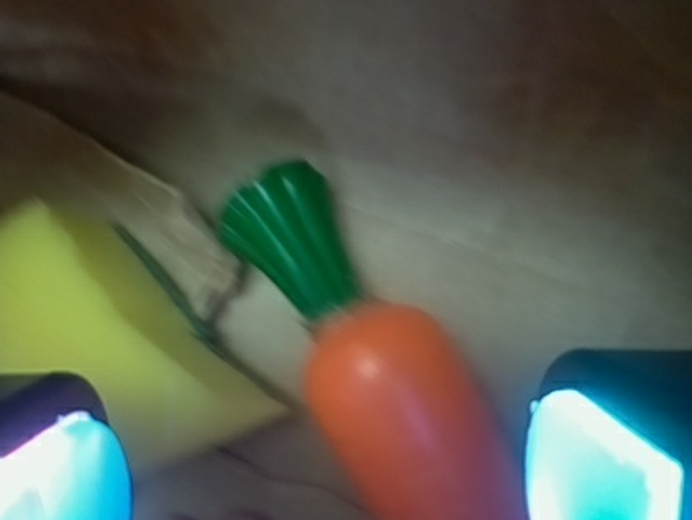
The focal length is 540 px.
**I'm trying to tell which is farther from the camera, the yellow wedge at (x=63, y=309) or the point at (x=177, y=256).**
the point at (x=177, y=256)

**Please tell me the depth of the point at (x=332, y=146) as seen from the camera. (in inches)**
I'd say 4.6 in.

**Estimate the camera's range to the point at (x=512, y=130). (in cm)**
Estimated at 10.4 cm.

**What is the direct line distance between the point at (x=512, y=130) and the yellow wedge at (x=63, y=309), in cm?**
Around 8.8 cm, point to point.

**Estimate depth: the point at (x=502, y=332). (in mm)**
Maybe 114 mm.

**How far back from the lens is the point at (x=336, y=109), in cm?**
The depth is 11.1 cm.

